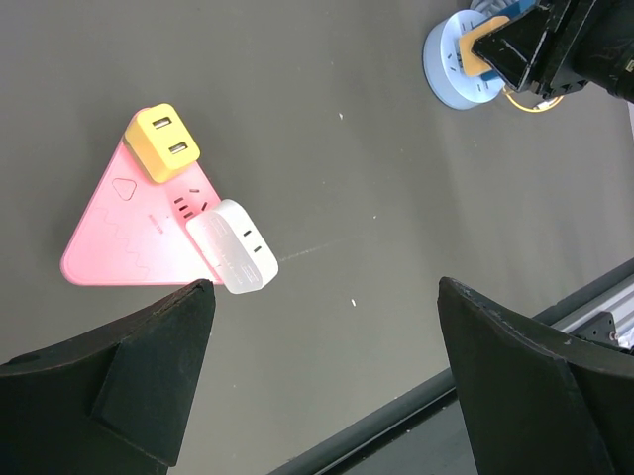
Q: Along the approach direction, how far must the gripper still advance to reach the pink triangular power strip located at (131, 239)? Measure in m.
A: 0.087 m
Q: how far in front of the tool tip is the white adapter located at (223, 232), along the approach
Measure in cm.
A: 8.6 cm
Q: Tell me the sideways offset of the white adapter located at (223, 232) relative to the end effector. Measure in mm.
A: left: 67 mm
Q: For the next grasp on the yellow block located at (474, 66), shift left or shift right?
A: right
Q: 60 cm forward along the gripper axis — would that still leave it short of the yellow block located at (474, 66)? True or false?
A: false
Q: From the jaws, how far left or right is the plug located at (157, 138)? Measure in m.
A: left: 0.104 m
